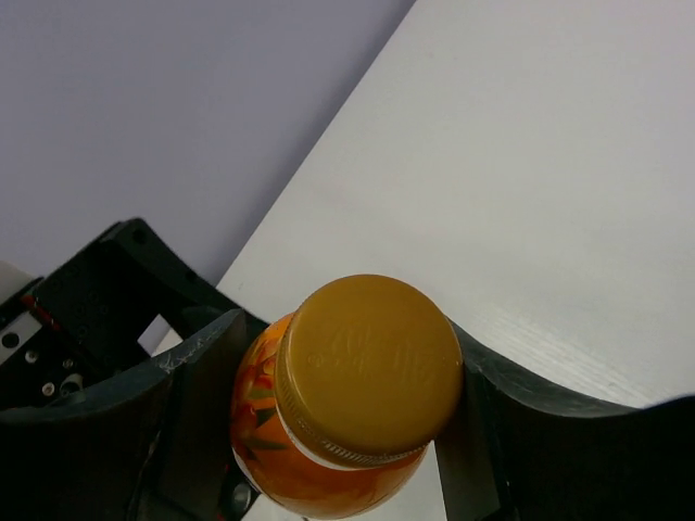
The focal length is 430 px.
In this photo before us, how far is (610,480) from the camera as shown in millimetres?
46

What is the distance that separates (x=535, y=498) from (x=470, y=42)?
0.631 meters

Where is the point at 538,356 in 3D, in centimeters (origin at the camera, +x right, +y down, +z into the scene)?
(15.5, 7.6, 35.1)

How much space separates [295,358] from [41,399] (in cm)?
15.2

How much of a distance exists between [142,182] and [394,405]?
0.656 m

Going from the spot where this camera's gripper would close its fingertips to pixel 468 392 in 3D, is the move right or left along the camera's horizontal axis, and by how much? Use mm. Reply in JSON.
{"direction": "right", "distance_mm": 30}

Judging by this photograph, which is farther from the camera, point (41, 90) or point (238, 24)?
point (238, 24)

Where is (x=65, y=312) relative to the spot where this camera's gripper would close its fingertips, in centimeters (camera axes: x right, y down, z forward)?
(-11.9, 0.2, 3.7)

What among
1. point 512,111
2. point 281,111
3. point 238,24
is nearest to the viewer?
point 512,111

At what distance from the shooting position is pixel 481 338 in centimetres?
38.9

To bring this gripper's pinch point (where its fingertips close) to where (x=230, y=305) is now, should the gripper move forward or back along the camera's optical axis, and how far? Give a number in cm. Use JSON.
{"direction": "forward", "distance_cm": 6.9}

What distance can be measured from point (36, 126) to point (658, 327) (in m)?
0.708

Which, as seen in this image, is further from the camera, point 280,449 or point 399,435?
point 280,449

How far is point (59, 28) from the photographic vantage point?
1.719 feet

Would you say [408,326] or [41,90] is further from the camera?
[41,90]

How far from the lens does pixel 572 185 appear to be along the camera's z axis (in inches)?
15.55

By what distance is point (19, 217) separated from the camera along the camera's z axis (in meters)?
0.575

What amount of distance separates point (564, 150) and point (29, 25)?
0.625 m

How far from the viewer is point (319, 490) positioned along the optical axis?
4.30 inches

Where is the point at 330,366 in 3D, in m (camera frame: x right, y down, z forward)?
(-0.004, 0.022, 0.093)

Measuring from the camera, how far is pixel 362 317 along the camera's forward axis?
3.92 inches

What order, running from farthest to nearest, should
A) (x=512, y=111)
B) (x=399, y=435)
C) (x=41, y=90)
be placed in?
(x=41, y=90) → (x=512, y=111) → (x=399, y=435)

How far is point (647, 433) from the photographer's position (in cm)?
4.0

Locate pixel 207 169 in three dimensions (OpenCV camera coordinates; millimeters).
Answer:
(-227, -151, 687)

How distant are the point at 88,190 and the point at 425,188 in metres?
0.473

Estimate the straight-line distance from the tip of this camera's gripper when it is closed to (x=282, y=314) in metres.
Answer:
0.448

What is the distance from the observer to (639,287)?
325 mm
